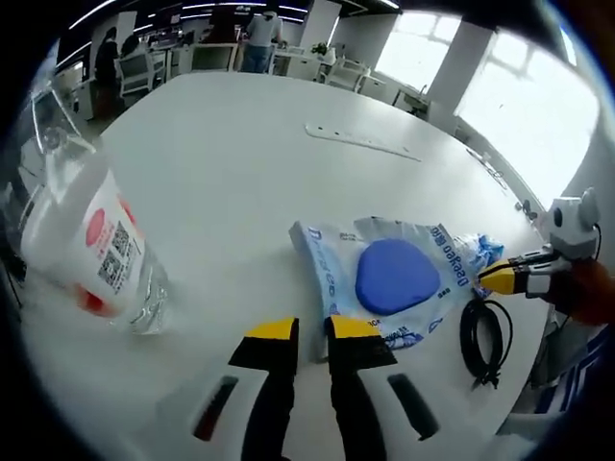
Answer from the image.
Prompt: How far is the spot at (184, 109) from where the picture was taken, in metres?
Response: 0.306 metres.

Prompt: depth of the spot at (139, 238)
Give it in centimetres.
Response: 7.6 centimetres.

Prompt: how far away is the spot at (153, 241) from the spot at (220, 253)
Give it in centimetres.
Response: 6.8 centimetres.

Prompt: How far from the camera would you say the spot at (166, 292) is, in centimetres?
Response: 11.9 centimetres.

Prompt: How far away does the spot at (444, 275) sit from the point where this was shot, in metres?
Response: 0.198 metres.

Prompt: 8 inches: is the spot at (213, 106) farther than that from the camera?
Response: Yep.

